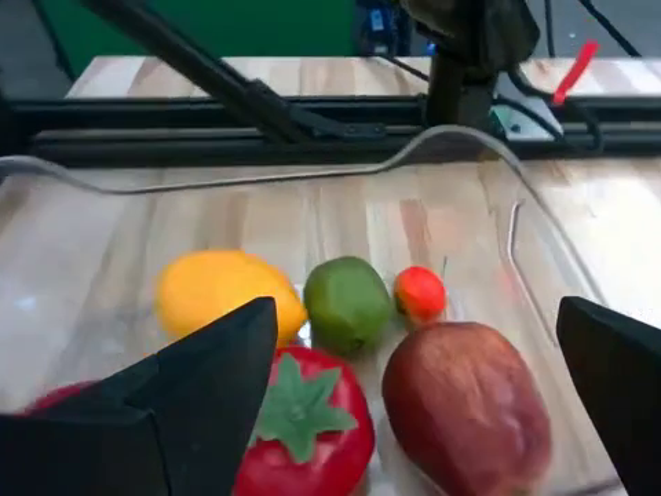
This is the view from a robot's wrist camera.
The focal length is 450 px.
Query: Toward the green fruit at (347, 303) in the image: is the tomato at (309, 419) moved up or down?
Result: up
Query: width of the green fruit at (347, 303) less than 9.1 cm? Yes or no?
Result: yes
